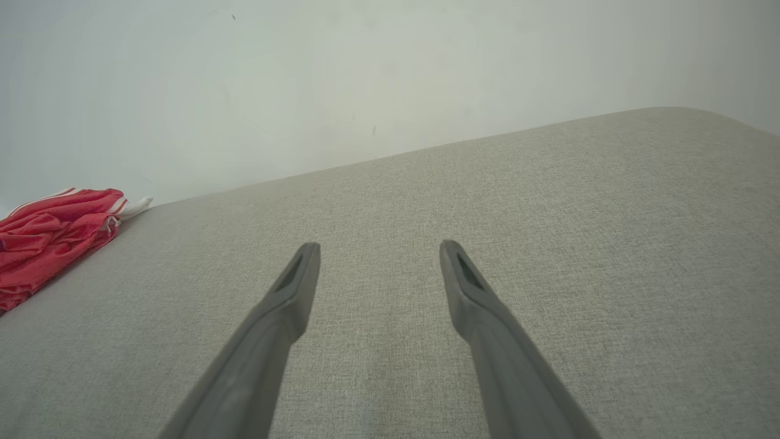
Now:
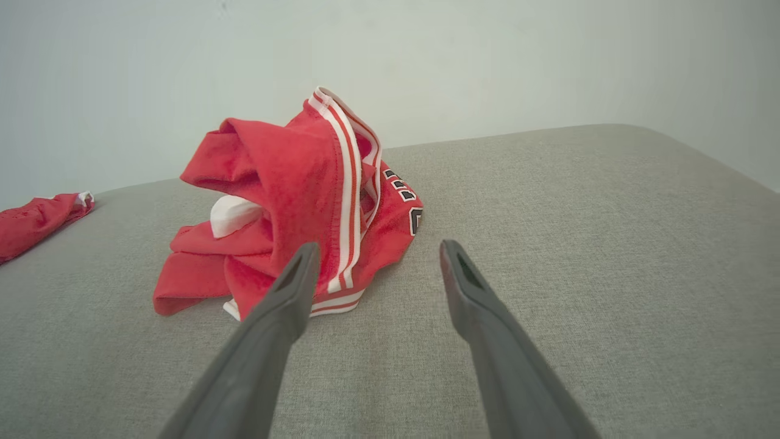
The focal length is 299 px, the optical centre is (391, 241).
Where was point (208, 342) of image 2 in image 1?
hidden
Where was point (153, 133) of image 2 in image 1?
[177, 153]
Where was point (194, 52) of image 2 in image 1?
[210, 69]
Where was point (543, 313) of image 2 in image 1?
[618, 347]
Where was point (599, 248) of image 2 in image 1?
[676, 260]
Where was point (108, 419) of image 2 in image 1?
out of view
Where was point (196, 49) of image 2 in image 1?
[212, 65]
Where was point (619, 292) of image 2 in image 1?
[709, 316]
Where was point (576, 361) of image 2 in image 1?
[666, 408]
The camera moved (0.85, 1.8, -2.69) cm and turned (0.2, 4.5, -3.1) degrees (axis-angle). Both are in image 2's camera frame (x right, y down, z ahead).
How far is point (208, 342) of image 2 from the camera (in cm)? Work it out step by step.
Match in image 1: hidden, so can't triangulate
Depth ≈ 22.0 cm
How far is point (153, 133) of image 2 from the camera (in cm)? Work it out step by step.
Match in image 1: (177, 153)
Lens distortion: small
Corrected for the turn = (177, 153) rotated by (-0.2, -4.5, 3.1) degrees = (145, 136)
Parallax in x = 145 − 153 = -8 px, too small to triangulate
Depth ≈ 67.1 cm
